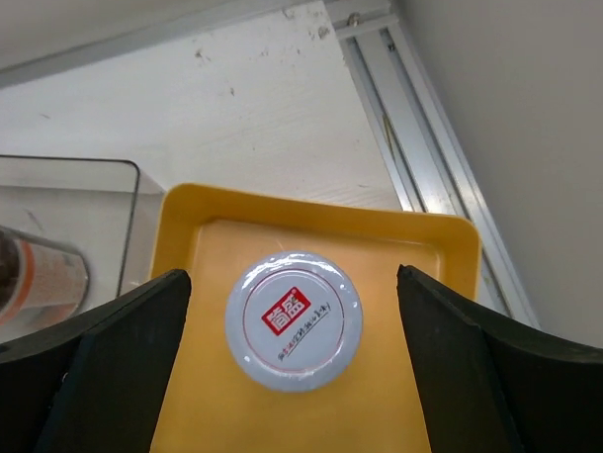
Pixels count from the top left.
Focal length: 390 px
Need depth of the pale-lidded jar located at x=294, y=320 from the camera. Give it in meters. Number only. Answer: 0.17
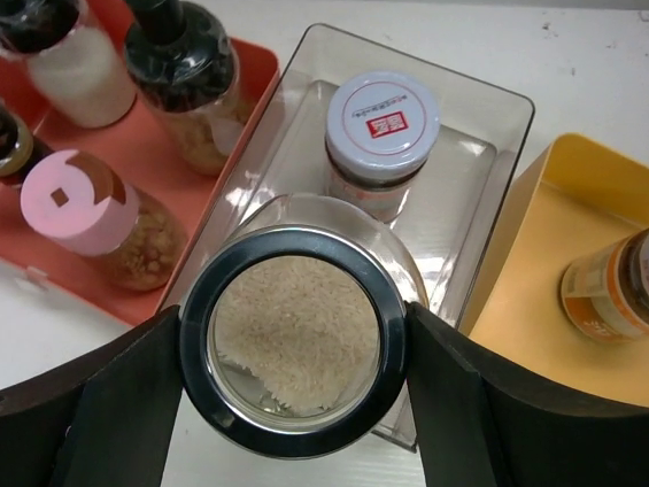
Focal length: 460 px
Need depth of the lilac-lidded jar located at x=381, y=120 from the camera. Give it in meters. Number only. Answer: 0.24
